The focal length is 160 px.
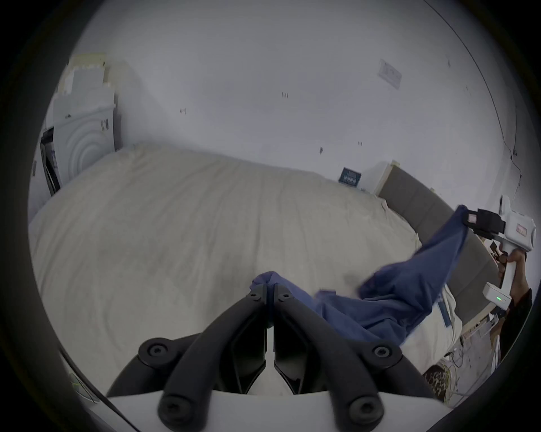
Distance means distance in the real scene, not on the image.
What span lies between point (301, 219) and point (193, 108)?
97.9 centimetres

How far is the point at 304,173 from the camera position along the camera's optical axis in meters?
1.027

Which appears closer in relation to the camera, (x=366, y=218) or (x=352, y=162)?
(x=366, y=218)

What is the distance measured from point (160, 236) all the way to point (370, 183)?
1430 mm

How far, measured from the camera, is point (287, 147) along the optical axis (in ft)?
3.300

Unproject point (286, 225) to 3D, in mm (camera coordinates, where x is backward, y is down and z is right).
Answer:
(-528, 32, 50)

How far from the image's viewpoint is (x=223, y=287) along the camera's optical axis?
31.2cm

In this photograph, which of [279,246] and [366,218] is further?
[366,218]

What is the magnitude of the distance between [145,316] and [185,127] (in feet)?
3.636

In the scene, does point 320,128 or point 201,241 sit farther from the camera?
point 320,128

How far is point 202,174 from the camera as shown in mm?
671

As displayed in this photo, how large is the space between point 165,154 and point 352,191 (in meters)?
1.232

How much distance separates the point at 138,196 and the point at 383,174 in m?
1.572

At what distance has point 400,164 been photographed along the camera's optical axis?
1046 mm

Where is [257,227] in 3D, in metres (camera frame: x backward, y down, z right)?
(-0.485, 0.033, -0.042)

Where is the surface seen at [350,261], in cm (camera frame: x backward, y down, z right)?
(-47.1, 14.8, 26.1)

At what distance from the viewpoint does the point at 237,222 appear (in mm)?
478

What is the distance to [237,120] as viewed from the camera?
89.0cm

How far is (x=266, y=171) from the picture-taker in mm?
880

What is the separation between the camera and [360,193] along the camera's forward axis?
40.45 inches

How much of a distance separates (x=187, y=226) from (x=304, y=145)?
908 millimetres

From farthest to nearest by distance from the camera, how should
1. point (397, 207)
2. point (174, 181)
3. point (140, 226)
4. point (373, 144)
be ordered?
point (373, 144)
point (397, 207)
point (174, 181)
point (140, 226)

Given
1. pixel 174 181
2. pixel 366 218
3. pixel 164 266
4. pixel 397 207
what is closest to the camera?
pixel 164 266
